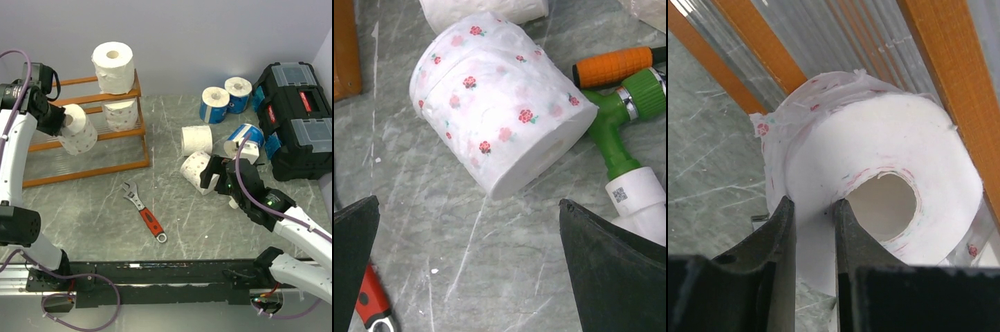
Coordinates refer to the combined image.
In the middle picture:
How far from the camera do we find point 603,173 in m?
0.29

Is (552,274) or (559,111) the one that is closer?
(559,111)

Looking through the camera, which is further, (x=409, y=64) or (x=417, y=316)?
(x=409, y=64)

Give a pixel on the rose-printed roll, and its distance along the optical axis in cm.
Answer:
[498, 101], 21.5 cm

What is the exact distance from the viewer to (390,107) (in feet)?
1.19

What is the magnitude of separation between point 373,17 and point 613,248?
1.348 feet

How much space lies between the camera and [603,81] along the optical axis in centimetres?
28.2

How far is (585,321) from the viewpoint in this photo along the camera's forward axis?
0.11 metres

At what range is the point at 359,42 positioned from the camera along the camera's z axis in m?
0.39

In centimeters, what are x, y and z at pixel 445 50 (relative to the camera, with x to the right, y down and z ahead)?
(-4.1, -8.6, 23.1)

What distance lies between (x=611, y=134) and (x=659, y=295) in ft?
0.71

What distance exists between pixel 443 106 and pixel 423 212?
0.14 m

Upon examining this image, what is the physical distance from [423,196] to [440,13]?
0.18 meters

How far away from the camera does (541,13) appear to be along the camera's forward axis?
0.28 metres

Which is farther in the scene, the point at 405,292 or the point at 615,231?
the point at 405,292

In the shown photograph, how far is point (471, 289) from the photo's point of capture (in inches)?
12.33

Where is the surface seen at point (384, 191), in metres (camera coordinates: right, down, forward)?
(-0.133, 0.029, 0.353)

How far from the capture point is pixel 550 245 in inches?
11.71
